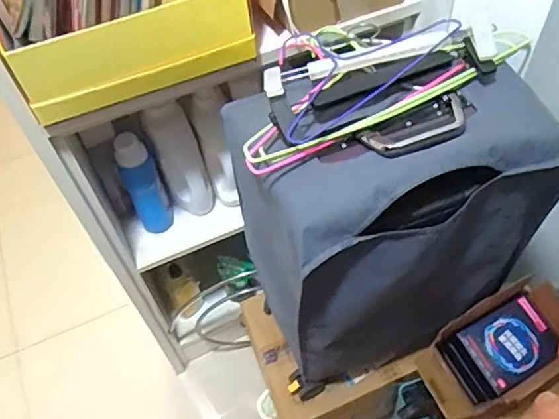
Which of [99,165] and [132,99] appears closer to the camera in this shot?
[132,99]

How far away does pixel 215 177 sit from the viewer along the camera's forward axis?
1.082 m

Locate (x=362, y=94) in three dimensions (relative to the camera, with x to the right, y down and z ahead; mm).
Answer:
(104, -144, 661)

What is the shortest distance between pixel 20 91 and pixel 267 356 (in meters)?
0.672

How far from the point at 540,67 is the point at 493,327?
442 mm

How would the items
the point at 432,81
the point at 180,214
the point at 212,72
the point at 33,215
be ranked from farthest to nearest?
the point at 33,215 > the point at 180,214 > the point at 212,72 > the point at 432,81

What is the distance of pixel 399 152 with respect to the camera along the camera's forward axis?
2.049ft

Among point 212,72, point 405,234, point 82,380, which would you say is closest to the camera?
point 405,234

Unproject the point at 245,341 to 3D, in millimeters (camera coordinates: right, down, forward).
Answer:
(-91, 357, 1431)

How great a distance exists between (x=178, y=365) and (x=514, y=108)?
41.60 inches

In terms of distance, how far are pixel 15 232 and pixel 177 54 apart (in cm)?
130.2

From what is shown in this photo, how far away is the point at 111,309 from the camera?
152.3cm

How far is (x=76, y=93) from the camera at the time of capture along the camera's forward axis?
0.684m

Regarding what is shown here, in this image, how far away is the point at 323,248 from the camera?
609 mm

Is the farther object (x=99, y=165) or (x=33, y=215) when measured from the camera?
(x=33, y=215)

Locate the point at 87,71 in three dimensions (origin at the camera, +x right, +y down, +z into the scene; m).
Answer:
(-0.239, -0.172, 0.664)

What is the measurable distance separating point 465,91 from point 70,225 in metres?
1.406

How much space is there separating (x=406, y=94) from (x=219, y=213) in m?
0.539

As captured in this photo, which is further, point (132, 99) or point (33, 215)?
point (33, 215)

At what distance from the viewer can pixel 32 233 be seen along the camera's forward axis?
1.732m

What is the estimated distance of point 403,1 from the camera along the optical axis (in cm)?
82.6

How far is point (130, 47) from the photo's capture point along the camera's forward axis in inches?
26.15

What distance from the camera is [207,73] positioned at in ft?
2.487
